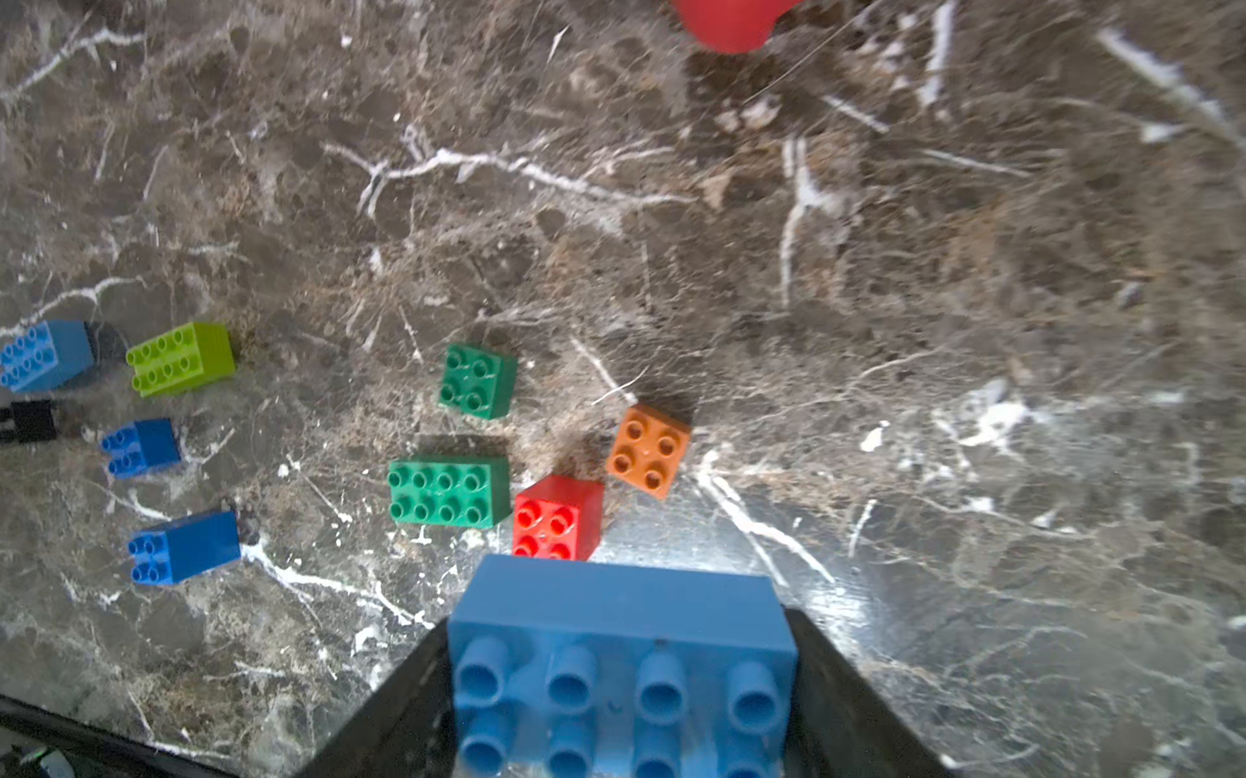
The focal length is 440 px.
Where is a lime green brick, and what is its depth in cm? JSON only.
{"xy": [182, 357], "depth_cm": 27.8}
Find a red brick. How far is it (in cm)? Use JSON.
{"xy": [557, 517], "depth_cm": 19.6}
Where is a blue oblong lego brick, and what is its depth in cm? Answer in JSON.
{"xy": [620, 627], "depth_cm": 8.0}
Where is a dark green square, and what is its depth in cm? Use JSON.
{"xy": [478, 380], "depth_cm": 22.7}
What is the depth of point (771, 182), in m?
0.202
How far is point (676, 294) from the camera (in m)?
0.216
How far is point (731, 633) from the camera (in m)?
0.079
